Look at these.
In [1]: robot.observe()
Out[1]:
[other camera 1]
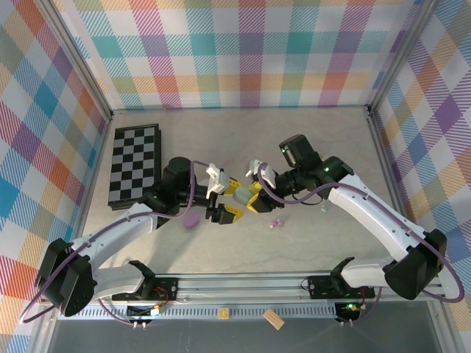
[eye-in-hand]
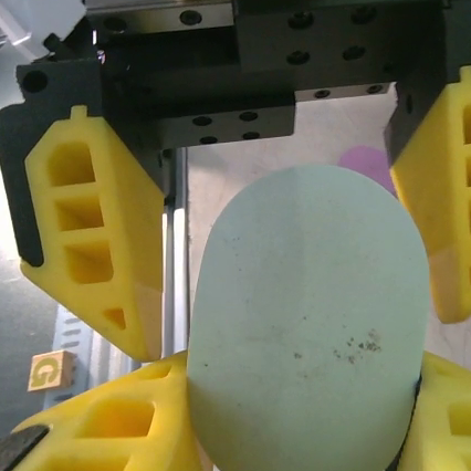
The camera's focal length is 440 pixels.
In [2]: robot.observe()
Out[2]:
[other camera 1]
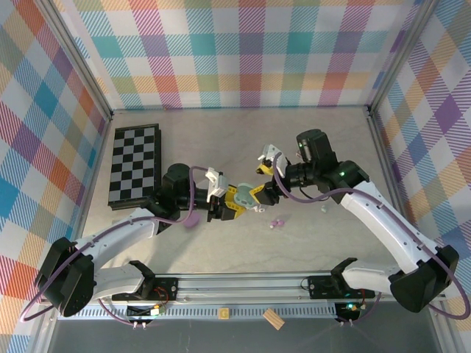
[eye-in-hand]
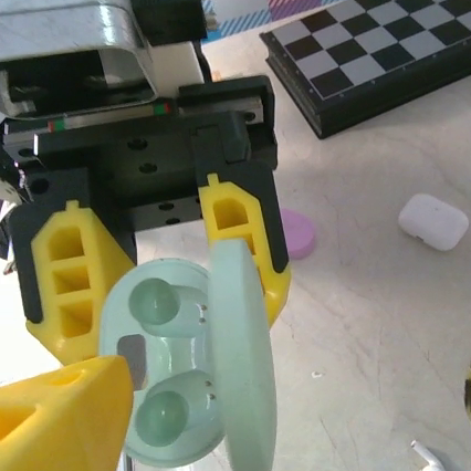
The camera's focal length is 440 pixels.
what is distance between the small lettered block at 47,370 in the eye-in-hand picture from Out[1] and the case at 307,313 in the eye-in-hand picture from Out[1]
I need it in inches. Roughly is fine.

Somewhere around 15 inches.

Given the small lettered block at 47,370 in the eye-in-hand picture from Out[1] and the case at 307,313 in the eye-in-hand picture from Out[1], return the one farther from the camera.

The small lettered block is farther.

